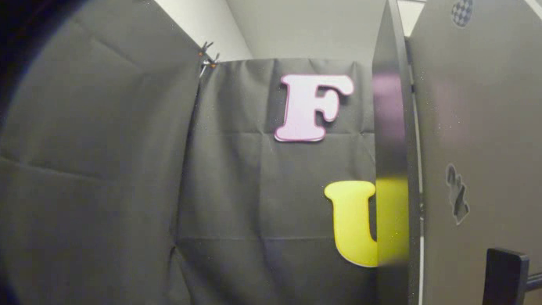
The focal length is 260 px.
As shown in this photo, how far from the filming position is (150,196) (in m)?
0.698

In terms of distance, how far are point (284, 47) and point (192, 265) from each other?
2621mm

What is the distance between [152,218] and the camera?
67.7cm

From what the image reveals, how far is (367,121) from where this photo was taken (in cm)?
87.0

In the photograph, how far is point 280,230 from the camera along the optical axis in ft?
2.459

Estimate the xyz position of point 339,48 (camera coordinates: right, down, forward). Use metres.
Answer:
(0.631, -1.330, 2.485)

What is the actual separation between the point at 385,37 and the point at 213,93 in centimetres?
72.9

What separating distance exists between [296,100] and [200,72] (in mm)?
482

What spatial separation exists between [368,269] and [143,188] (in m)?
0.749

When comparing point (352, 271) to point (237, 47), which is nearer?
point (352, 271)

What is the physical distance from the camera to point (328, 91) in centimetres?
94.2

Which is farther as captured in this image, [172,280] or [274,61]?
[274,61]

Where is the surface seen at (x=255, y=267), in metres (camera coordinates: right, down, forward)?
(-0.071, 0.394, 0.711)

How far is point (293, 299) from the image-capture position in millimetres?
660

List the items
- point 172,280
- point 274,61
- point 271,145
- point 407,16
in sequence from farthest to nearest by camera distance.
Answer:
point 274,61 > point 271,145 > point 172,280 > point 407,16

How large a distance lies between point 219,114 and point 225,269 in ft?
2.025

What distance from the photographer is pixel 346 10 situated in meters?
1.988

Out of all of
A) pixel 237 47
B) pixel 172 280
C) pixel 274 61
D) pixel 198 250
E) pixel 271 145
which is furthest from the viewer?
pixel 237 47

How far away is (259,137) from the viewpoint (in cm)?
89.5

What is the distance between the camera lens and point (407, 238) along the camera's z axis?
252 mm

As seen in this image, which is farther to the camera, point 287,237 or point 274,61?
point 274,61

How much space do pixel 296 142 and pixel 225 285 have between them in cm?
59.3

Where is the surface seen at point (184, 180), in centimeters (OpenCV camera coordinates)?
(-31.1, 9.4, 84.4)
